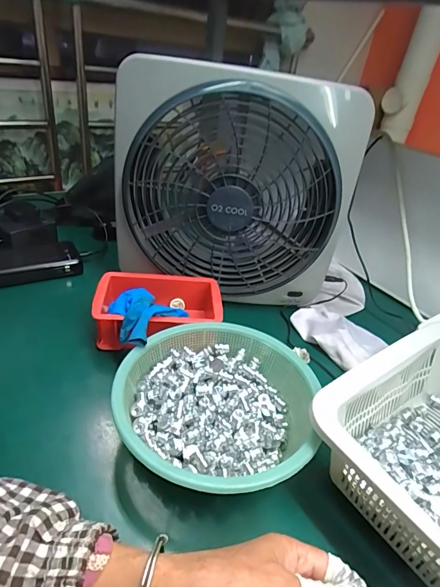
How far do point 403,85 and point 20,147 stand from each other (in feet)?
6.578

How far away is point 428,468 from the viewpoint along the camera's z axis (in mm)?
336

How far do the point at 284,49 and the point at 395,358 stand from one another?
1975 mm

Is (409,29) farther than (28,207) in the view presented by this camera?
Yes

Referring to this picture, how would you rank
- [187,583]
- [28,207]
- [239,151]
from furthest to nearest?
[28,207], [239,151], [187,583]

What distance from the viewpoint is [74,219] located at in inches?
27.01

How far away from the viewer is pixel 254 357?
1.350ft

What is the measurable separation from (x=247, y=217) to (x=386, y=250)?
347 millimetres

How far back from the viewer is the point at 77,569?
0.691 feet

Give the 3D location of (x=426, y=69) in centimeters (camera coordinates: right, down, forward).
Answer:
(110.0, -119.3, 200.8)

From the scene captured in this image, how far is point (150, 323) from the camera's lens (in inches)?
16.64

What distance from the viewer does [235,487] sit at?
27.0cm

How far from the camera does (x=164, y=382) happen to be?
1.222 ft

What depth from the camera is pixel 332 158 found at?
1.441 ft

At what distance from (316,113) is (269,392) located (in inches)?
13.52

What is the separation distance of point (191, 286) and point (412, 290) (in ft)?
1.115

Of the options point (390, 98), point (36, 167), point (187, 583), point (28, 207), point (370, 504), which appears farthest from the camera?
point (390, 98)

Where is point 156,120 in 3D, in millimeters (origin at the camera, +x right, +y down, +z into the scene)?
(-72, -198, 430)

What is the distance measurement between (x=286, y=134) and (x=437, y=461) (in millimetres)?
385

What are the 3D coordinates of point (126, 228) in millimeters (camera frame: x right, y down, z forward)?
(-132, -92, 530)

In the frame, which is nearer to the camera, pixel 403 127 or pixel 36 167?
pixel 36 167

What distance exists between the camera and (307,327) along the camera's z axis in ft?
1.721
